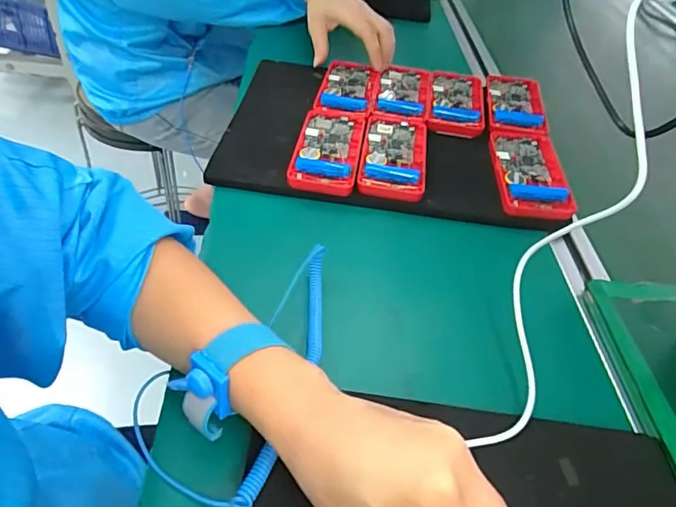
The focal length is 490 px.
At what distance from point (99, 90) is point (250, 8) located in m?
0.324

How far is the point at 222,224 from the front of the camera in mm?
458

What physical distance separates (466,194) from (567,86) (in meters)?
1.530

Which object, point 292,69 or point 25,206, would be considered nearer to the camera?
point 25,206

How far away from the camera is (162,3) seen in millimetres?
689

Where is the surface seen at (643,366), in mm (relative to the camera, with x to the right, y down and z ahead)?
(211, 78, 352)

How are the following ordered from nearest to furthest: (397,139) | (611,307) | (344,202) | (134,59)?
(611,307), (344,202), (397,139), (134,59)

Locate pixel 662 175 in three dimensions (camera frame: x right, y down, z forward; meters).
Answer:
(0.634, -0.155, 0.976)

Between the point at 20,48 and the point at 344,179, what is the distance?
181.9cm

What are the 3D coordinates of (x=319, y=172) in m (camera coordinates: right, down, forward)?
(-0.017, -0.077, 0.454)

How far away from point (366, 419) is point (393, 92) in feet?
1.435

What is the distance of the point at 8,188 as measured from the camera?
0.763 feet

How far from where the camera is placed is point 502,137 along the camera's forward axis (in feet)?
1.708

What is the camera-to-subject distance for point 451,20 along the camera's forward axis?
2.629ft

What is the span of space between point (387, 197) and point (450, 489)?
0.282m

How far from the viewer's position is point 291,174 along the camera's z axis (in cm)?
44.9

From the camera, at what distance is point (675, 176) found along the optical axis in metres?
0.972

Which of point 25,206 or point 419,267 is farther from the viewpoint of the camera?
point 419,267

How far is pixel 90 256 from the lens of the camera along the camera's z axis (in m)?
0.282

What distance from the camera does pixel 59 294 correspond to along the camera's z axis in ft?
0.826

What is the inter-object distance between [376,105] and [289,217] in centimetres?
18.2

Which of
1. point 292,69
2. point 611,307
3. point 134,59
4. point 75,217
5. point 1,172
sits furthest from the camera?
point 134,59
